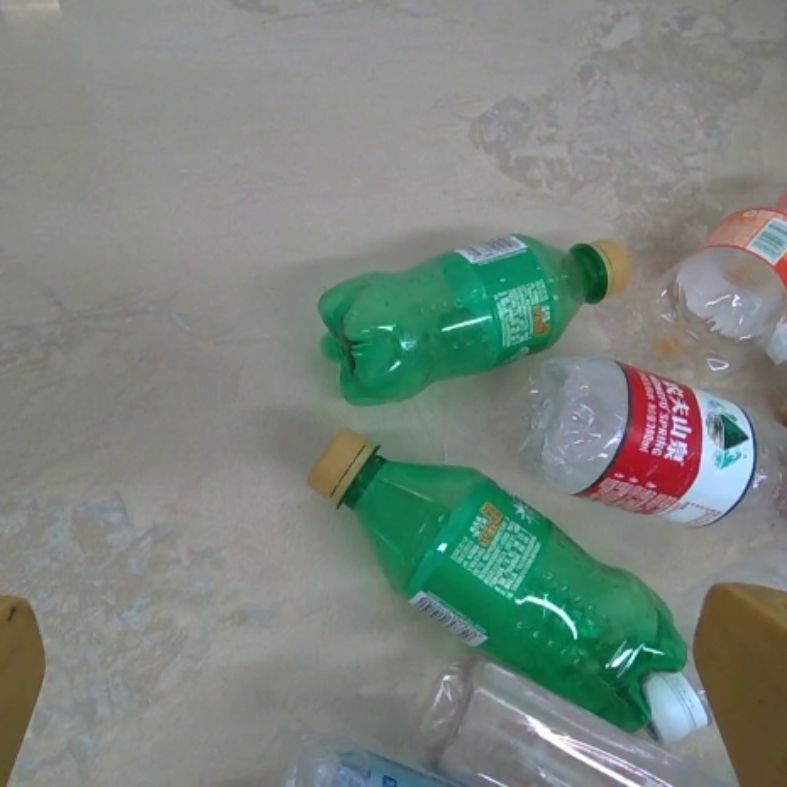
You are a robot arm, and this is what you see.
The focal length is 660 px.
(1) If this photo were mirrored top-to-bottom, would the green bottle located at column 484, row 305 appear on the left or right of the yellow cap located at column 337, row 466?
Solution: Right
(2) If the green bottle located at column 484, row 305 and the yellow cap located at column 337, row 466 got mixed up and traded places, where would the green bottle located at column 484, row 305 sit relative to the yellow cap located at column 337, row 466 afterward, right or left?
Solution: Left
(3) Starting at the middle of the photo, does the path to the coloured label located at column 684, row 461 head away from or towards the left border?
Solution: Away from
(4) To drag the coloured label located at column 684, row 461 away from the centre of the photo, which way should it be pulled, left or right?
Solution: Right
